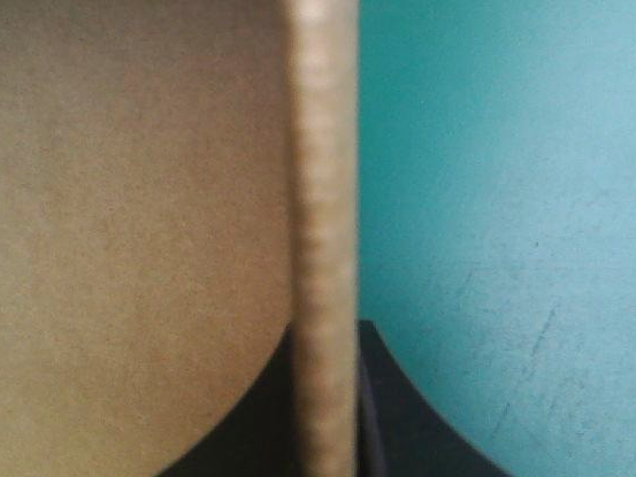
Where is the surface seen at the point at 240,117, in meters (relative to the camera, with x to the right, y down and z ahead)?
(-0.021, -0.033, 0.153)

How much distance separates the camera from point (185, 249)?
165 mm

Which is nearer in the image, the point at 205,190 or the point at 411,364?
the point at 205,190

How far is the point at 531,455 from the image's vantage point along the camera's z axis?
29.1 cm

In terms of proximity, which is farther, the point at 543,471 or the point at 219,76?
the point at 543,471

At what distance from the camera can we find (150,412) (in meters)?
0.184

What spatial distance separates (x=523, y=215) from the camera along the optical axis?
330 mm

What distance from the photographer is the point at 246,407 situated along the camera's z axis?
85 millimetres

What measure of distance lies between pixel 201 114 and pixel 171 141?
0.45 inches

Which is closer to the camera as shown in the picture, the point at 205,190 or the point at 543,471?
the point at 205,190

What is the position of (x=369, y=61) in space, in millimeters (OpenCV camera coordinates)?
(36, -124, 393)

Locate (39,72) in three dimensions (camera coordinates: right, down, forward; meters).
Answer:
(-0.075, -0.045, 0.154)

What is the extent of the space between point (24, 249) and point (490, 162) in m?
0.265

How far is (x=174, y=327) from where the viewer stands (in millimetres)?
172

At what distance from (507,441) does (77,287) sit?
0.746 feet

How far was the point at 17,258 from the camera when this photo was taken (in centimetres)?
17.1

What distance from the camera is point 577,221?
320 millimetres

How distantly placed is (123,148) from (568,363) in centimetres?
24.8

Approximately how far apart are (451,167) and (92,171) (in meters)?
0.242

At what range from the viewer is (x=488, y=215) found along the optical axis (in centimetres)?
33.6

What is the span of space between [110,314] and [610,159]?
283 mm
